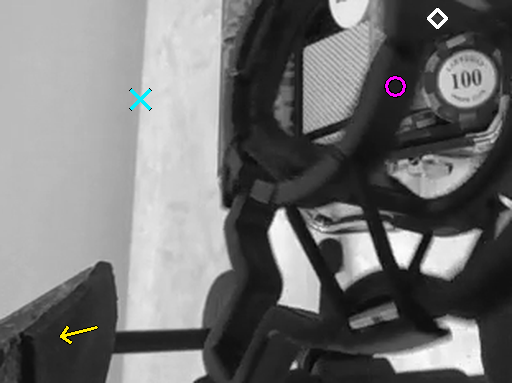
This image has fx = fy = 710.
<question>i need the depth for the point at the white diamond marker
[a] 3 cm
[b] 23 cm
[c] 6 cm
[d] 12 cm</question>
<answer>[d]</answer>
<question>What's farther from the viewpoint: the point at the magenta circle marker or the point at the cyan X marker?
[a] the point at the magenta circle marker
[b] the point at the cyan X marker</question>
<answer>[b]</answer>
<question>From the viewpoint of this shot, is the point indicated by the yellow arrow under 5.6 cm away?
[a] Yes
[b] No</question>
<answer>[b]</answer>
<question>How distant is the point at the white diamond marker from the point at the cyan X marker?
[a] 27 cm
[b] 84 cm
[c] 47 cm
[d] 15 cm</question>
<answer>[b]</answer>
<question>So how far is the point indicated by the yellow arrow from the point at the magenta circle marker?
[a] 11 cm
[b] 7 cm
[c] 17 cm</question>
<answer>[b]</answer>
